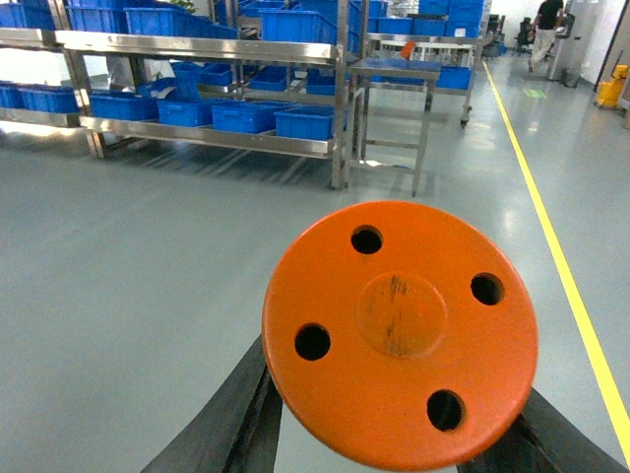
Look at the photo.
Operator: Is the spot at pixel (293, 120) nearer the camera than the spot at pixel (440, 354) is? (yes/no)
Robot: No.
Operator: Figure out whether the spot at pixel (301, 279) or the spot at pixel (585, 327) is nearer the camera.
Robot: The spot at pixel (301, 279).
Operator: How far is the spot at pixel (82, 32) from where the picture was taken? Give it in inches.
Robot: Approximately 96.0 inches.
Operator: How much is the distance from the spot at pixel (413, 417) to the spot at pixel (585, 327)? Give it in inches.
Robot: Approximately 70.1 inches.
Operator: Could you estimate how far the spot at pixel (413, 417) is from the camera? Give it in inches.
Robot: Approximately 2.5 inches.
